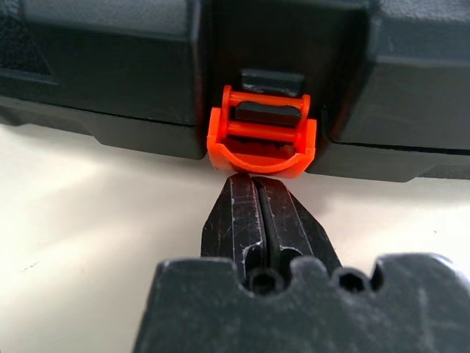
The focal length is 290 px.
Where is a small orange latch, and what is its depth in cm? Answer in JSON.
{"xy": [240, 146], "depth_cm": 8.3}
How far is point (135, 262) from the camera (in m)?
0.101
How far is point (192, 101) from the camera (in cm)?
6.9
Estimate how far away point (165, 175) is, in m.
0.114
